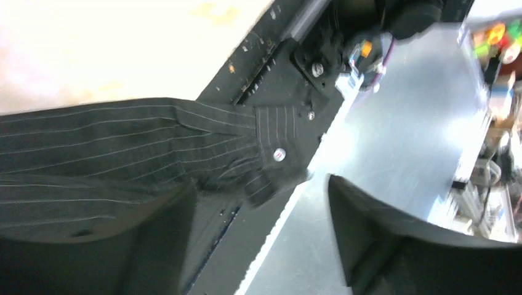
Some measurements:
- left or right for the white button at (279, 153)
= right
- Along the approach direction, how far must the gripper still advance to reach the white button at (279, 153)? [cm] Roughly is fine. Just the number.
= 10
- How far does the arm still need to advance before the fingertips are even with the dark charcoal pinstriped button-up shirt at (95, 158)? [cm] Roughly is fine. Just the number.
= 4
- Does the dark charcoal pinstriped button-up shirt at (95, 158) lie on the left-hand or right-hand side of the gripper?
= left
